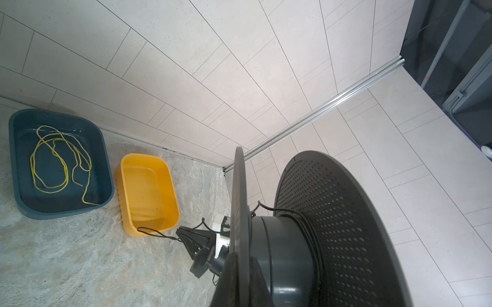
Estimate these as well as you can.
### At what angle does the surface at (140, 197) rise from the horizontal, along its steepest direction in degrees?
2 deg

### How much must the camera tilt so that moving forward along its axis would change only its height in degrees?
68 deg

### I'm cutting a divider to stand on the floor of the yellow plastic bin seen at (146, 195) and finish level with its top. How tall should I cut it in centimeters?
6.1 cm

